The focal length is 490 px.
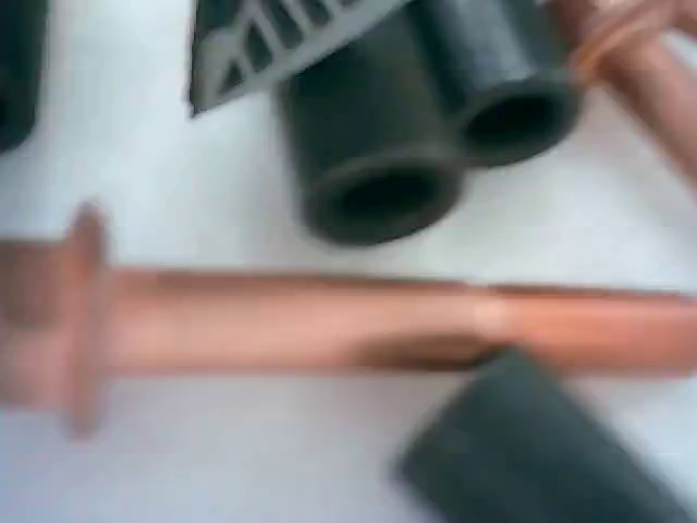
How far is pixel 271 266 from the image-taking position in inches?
5.48

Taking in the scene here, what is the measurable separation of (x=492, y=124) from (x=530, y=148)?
1.1cm

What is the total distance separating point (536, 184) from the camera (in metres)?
0.130

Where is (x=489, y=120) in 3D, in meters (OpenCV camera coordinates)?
(0.032, -0.035, 0.121)

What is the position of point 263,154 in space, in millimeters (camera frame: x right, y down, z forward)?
(-25, -28, 126)

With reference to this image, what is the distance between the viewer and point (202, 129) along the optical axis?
0.123 meters

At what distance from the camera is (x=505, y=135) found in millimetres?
122

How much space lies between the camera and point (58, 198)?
13.2 centimetres

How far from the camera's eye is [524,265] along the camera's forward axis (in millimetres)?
139

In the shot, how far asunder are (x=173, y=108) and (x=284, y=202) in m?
0.035

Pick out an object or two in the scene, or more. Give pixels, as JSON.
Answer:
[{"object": "bolt", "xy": [326, 321]}]

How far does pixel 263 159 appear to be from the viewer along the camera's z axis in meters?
0.127

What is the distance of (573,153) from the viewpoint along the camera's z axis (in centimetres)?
12.5
